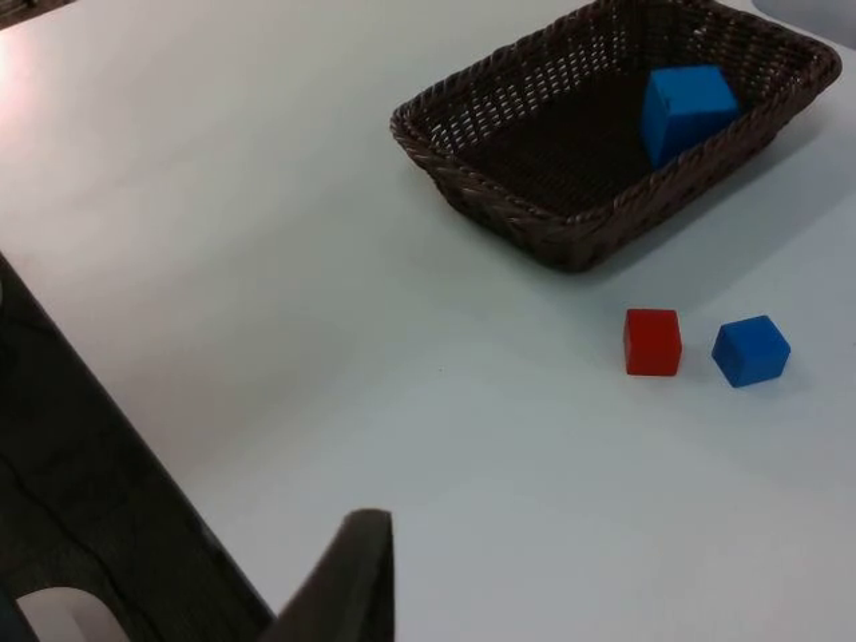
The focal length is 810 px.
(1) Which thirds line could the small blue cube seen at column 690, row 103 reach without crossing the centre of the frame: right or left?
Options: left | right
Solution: right
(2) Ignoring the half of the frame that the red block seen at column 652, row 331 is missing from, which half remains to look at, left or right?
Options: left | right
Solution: right
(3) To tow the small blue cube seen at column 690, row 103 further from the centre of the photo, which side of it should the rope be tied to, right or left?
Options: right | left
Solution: right
